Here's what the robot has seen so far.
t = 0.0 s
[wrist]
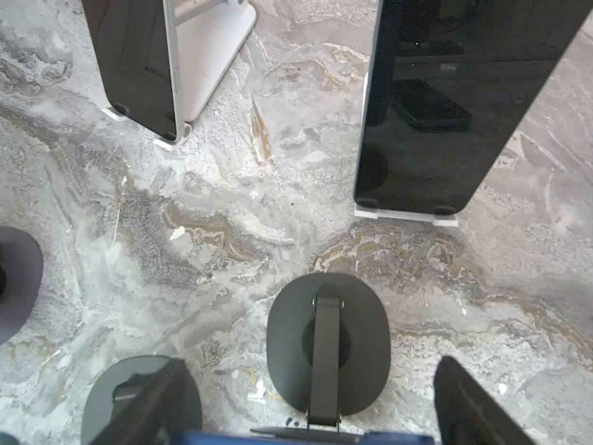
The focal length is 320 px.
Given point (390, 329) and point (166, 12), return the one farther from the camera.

point (390, 329)

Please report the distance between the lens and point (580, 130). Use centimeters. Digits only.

22.3

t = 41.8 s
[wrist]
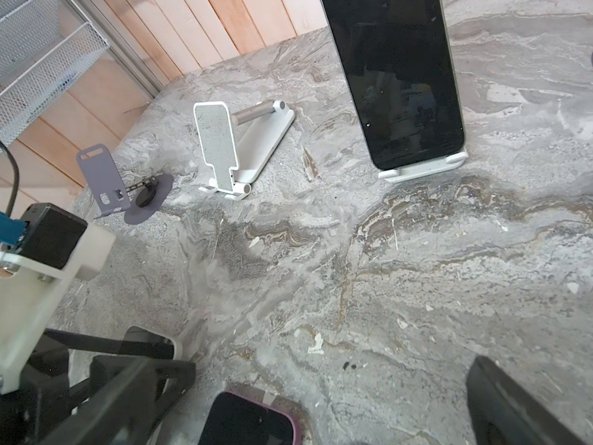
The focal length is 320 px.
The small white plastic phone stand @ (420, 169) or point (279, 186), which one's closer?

small white plastic phone stand @ (420, 169)

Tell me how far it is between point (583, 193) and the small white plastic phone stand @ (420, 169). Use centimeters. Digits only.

10.2

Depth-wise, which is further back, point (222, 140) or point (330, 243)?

point (222, 140)

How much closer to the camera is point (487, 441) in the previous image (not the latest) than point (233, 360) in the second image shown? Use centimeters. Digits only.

19.0

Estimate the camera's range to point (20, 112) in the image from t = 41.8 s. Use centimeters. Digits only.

51.6

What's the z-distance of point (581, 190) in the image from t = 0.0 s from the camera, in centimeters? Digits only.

21.7

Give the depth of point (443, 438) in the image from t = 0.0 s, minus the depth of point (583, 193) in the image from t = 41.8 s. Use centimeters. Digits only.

-10.0

